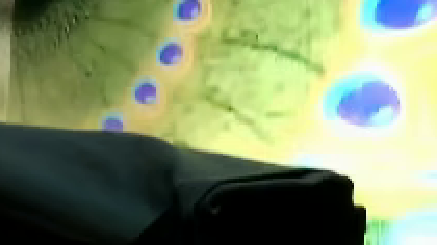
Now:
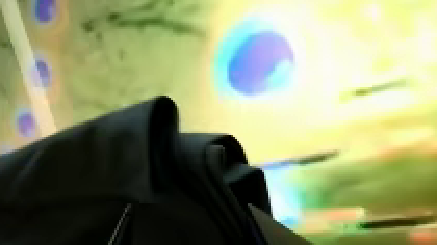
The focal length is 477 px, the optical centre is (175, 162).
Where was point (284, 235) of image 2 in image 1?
on the gripper
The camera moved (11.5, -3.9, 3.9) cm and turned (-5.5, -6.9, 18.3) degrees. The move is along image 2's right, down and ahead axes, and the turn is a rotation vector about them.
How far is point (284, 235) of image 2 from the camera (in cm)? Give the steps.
In image 1: it moves with the camera, so can't triangulate
Depth ≈ 13.9 cm
